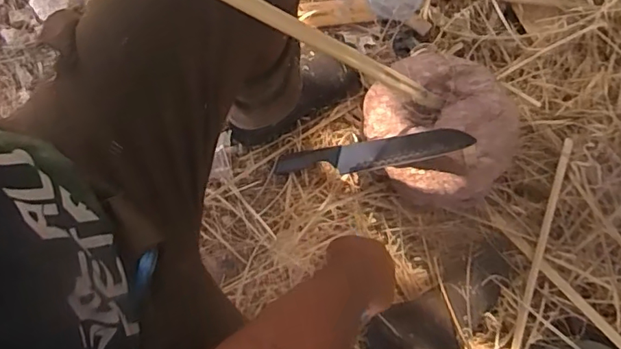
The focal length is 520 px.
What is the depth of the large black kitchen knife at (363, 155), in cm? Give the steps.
Edge pixels: (273, 172), (475, 138)
Actual size across the line of sight ~ 29.0 cm
Size in the image = sqrt((475 - 273)**2 + (172 - 138)**2) = 205 px
Distance from the camera = focal length * actual size / size in the image = 520 * 29.0 / 205 = 73.6 cm
